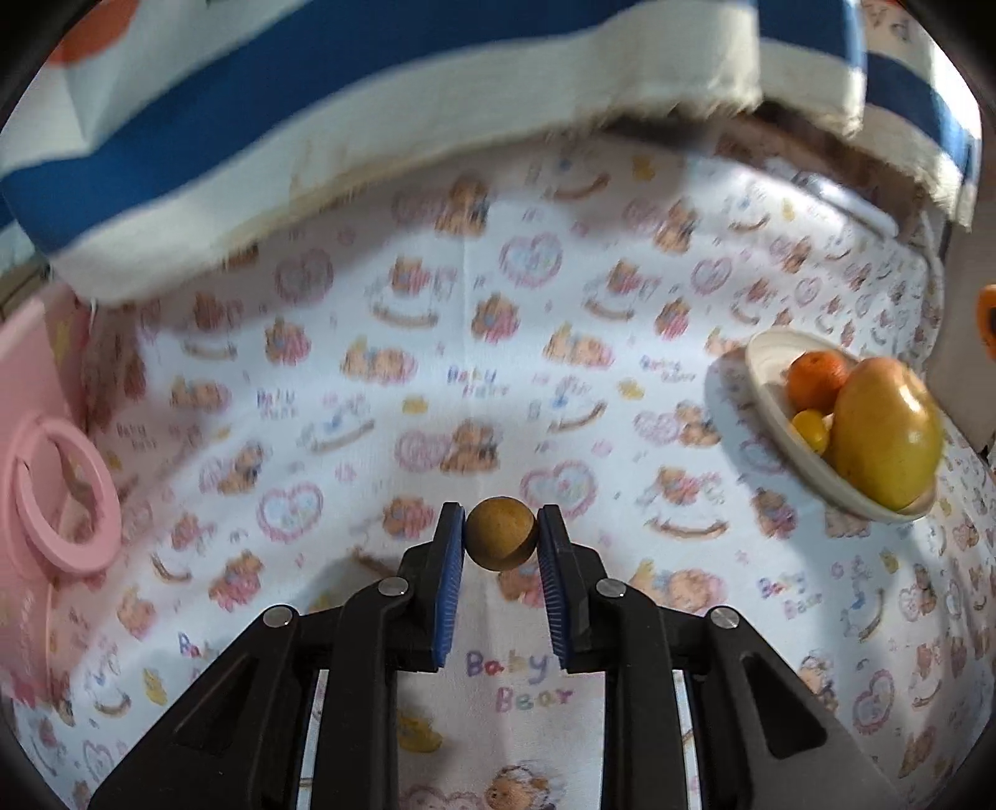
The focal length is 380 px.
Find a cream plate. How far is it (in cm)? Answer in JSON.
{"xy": [767, 354], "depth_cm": 23.7}
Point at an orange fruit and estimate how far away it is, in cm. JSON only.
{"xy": [816, 379], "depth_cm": 18.1}
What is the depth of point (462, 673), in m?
0.113
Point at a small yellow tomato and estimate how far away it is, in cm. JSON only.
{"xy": [811, 430], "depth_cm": 16.5}
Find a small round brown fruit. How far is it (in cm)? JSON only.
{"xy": [502, 544], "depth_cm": 10.3}
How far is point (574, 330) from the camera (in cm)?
24.5
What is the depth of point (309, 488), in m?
0.172
